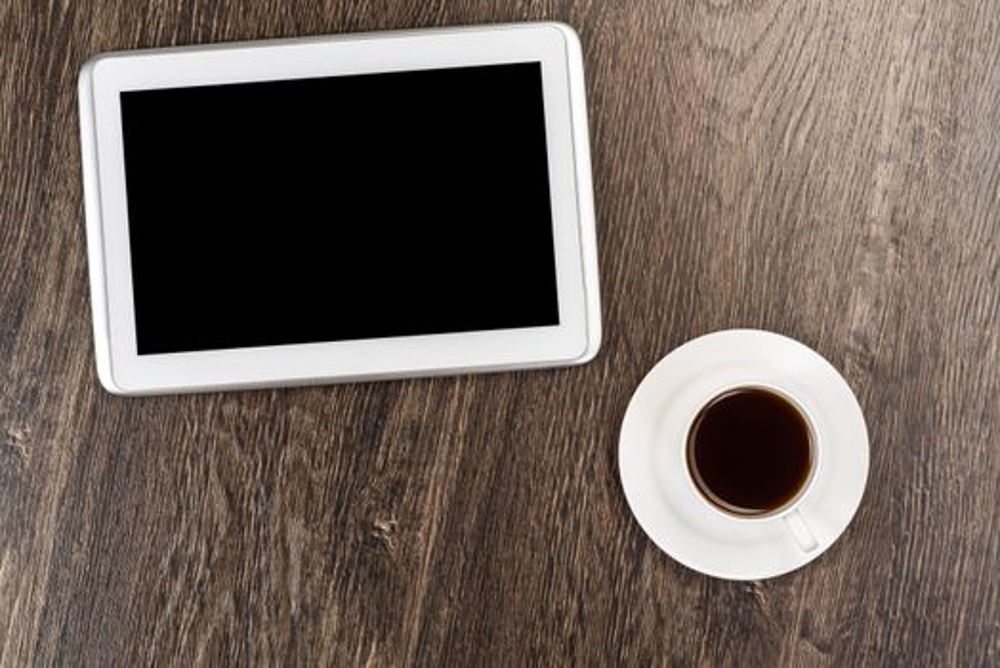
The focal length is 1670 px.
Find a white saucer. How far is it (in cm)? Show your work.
Position in the image: (676, 487)
Opposite edges: (647, 533), (836, 371)
Size in the image = √((836 − 647)² + (533 − 371)²) = 249 px
Physical size ≈ 12.7 cm
Depth = focal length × physical size ÷ size in the image = 1670 × 12.7 ÷ 249 = 85.2 cm
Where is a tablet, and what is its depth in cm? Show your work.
Position in the image: (340, 210)
Opposite edges: (88, 226), (588, 191)
Size in the image = √((588 − 88)² + (226 − 191)²) = 501 px
Physical size ≈ 25.6 cm
Depth = focal length × physical size ÷ size in the image = 1670 × 25.6 ÷ 501 = 85.3 cm
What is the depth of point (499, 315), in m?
0.851
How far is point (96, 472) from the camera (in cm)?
87.3
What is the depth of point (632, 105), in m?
0.862
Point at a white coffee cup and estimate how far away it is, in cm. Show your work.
Position in the image: (800, 491)
Opposite edges: (720, 388), (806, 550)
Size in the image = √((806 − 720)² + (550 − 388)²) = 183 px
Physical size ≈ 9.2 cm
Depth = focal length × physical size ÷ size in the image = 1670 × 9.2 ÷ 183 = 84.0 cm
